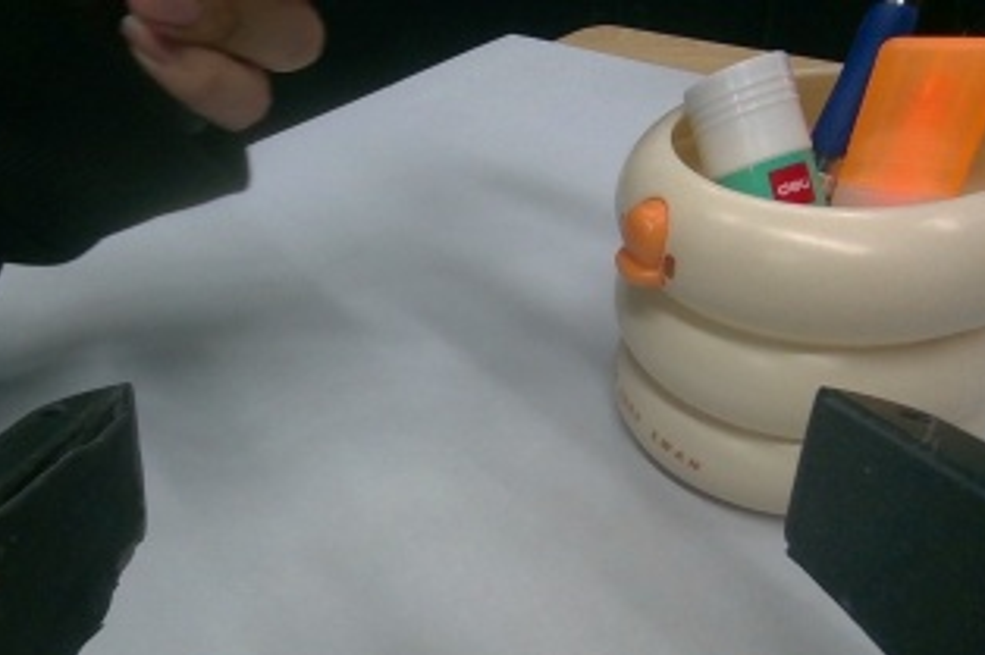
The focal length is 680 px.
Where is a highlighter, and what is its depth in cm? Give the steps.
Pixel: (936, 76)
Endpoints: (865, 103), (981, 142)
Apparent size = √((981 - 865)² + (142 - 103)²) = 122 px
Physical size ≈ 2.9 cm
Distance = focal length × physical size / apparent size = 680 × 2.9 / 122 = 16.2 cm
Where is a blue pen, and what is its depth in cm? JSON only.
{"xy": [832, 139], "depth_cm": 18.4}
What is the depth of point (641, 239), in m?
0.169
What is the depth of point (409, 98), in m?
0.515
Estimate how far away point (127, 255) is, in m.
0.413
